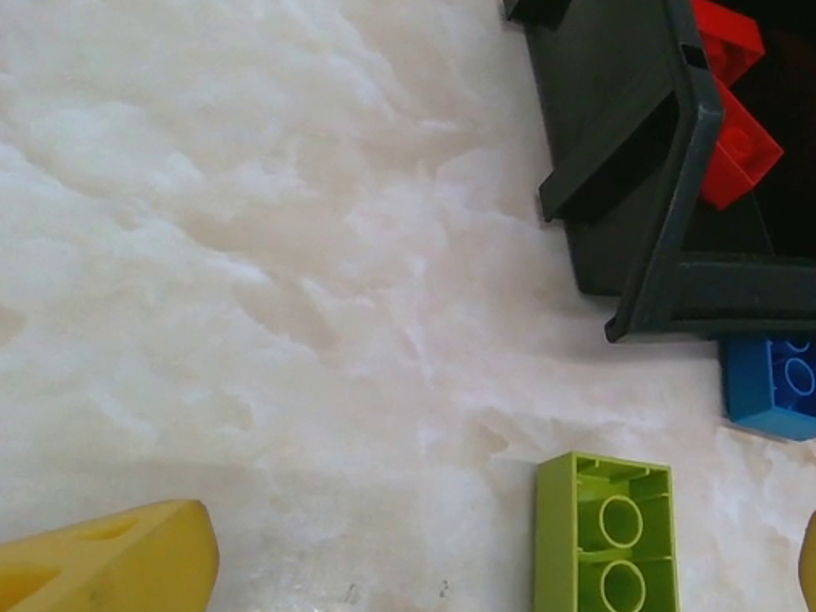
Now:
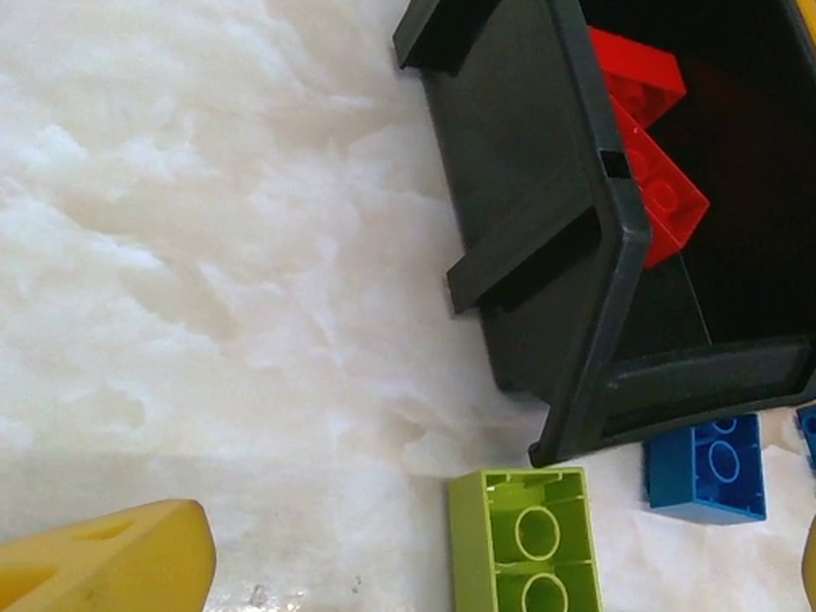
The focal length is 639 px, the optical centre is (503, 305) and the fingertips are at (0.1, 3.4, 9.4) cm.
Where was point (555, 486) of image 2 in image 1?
[640, 482]
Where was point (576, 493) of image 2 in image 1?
[661, 490]
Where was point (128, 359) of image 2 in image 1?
[239, 366]
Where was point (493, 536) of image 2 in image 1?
[578, 517]
